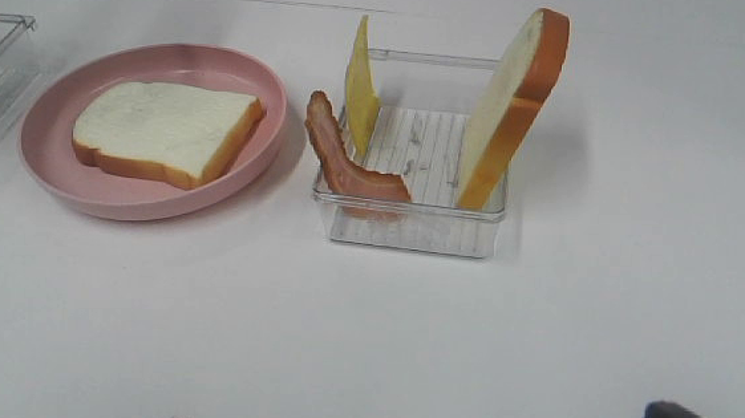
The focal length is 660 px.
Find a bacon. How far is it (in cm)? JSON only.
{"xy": [349, 179], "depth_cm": 46.6}
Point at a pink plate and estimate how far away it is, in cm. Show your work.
Position in the image: (96, 193)
Edge pixels: (23, 158), (286, 106)
Size in pixels = √((286 - 23)² + (158 - 106)²) = 268 px
Real size ≈ 19.8 cm
Distance from the camera = focal length × real size / size in pixels = 660 × 19.8 / 268 = 48.8 cm
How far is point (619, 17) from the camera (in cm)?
68.9
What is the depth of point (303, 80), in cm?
61.4
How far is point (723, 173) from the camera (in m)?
0.54
